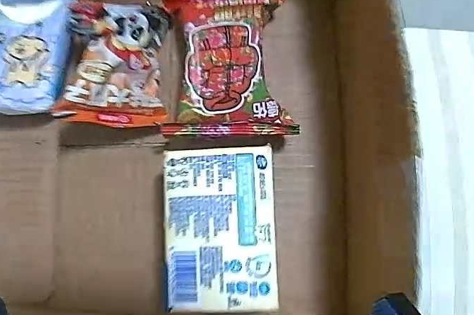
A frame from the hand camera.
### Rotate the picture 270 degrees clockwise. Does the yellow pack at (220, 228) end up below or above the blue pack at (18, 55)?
above

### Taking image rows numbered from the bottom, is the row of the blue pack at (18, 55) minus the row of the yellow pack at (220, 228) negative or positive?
positive

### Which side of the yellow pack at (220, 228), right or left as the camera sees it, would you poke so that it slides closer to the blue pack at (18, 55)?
right

